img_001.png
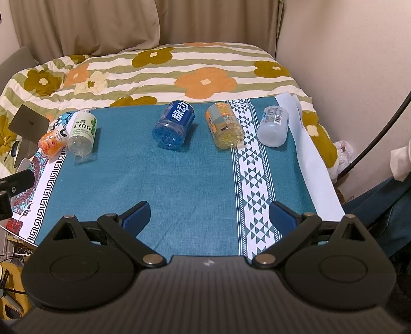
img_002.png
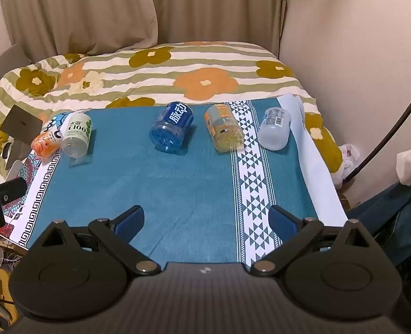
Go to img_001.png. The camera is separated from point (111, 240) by 68 millimeters.
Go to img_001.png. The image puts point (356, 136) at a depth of 651 millimeters.
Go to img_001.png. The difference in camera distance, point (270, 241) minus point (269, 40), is -966 millimeters.
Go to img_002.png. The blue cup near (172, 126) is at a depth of 350 millimeters.
